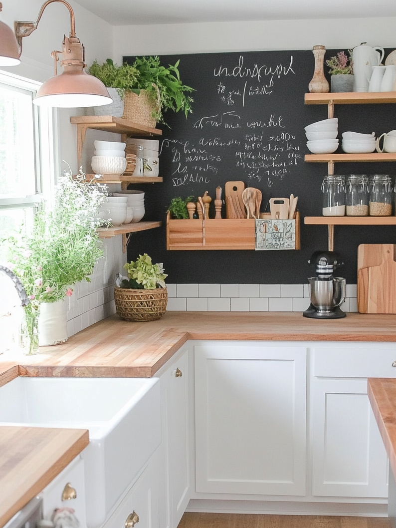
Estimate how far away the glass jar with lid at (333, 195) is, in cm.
370.3
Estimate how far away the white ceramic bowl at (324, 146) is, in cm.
368.0
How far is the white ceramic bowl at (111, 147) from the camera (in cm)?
328.9
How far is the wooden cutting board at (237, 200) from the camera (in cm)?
387.5
